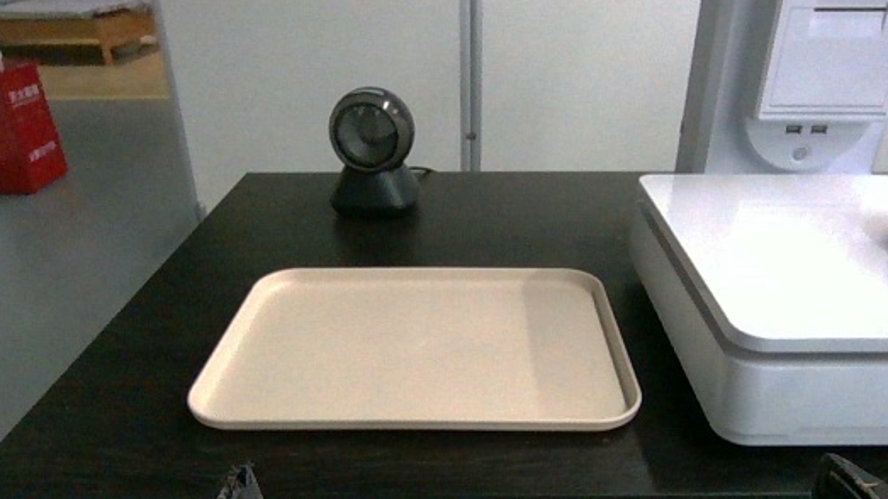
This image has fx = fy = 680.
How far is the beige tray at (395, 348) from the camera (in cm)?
50.0
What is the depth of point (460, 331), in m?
0.540
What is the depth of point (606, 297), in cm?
55.9
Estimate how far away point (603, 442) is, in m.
0.425
